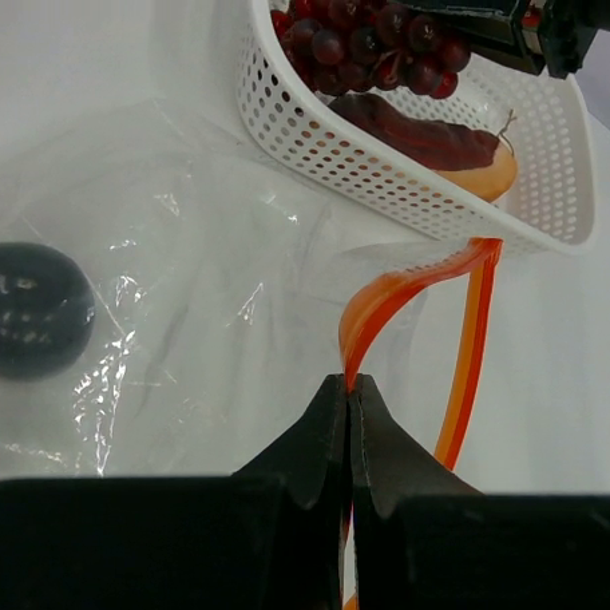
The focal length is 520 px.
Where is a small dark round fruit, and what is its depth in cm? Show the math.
Pixel: (15, 300)
Edge pixels: (17, 242), (17, 379)
Size in pixels = 379 − 242 = 137 px
Real size ≈ 6.4 cm
Distance = focal length × real size ÷ size in pixels = 520 × 6.4 ÷ 137 = 24.3 cm
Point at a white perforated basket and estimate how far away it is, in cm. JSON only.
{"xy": [545, 213], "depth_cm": 50.8}
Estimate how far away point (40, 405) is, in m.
0.256
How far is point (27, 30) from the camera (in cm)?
29.9
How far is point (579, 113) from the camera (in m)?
0.512
